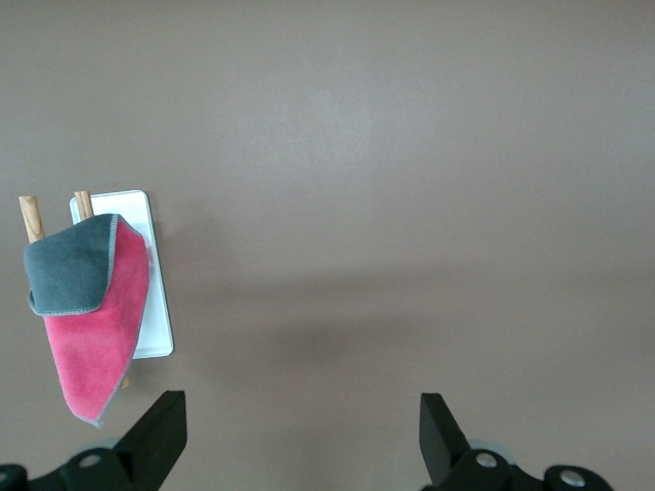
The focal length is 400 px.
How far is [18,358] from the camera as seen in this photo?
58.4 centimetres

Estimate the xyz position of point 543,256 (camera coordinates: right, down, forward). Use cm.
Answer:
(29.8, 0.9, 55.2)

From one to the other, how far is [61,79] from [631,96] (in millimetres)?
754

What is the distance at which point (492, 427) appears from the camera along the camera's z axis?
592 millimetres

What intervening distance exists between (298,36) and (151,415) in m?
0.506

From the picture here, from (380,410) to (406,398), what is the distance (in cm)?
4.4

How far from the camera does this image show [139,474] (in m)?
0.115

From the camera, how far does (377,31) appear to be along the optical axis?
50.9 cm

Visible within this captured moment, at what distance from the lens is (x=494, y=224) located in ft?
1.789

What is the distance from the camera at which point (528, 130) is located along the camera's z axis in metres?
0.526

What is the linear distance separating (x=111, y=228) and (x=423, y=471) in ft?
1.831

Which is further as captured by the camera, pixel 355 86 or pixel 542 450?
pixel 542 450

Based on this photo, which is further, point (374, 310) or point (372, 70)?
point (374, 310)

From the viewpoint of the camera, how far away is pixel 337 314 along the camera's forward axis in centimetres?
56.7

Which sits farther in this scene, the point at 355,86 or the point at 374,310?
the point at 374,310

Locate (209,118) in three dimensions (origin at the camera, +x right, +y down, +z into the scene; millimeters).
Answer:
(-162, -176, 527)

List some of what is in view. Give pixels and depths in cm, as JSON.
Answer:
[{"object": "towel", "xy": [92, 317], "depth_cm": 45.0}]

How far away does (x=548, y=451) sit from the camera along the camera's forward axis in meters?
0.597
